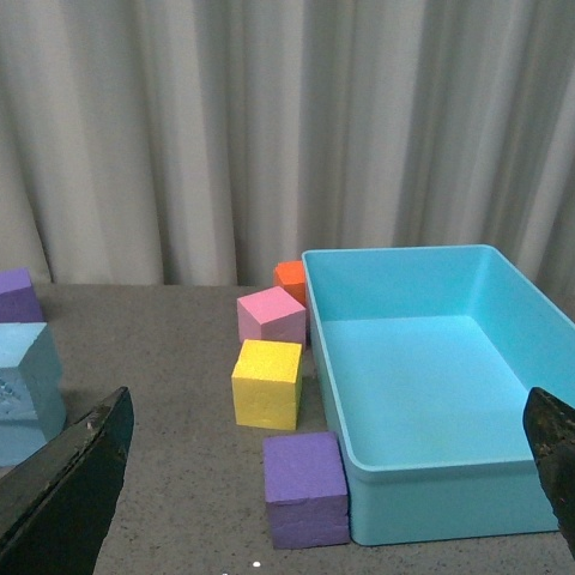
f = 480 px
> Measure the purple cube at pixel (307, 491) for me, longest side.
Roughly 8.1 cm at its longest.
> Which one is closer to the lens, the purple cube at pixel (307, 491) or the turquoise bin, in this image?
The purple cube, by the look of it.
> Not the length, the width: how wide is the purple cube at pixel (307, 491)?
It's about 5.8 cm across.
